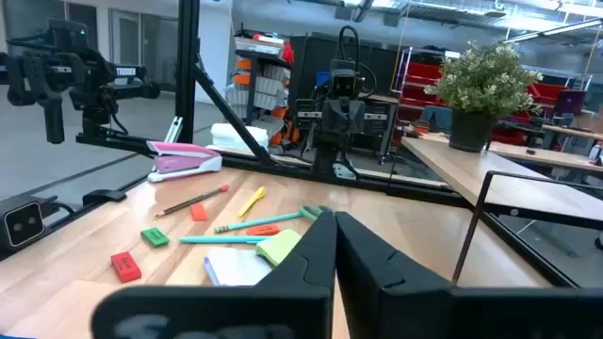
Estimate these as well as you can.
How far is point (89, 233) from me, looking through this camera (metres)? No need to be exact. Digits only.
0.41

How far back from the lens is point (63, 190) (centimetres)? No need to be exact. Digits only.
219

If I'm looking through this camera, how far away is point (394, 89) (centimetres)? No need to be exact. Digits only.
431

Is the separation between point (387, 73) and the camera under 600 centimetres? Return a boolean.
true

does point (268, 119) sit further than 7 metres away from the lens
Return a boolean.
false

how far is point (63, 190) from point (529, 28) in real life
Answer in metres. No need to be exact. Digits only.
5.88

